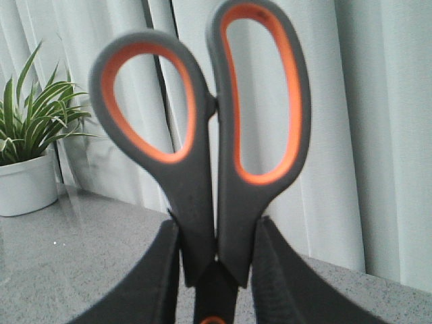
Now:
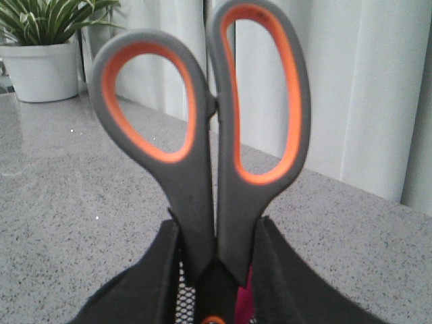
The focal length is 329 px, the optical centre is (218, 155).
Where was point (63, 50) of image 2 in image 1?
[40, 162]
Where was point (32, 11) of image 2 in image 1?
[9, 135]
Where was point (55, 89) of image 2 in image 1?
[34, 200]
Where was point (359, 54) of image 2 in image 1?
hidden
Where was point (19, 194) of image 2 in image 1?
out of view
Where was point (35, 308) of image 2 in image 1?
out of view
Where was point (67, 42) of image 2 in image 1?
[43, 153]
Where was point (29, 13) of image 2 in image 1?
[7, 138]
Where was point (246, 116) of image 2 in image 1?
hidden
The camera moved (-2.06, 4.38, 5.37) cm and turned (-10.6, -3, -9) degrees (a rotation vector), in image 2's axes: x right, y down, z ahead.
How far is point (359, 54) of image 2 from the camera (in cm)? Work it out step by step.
Match in image 1: hidden, so can't triangulate
Depth by eye ≈ 36.7 cm
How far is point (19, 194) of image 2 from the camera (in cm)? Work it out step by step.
Match in image 1: out of view, so can't triangulate
Depth by eye ≈ 39.7 cm
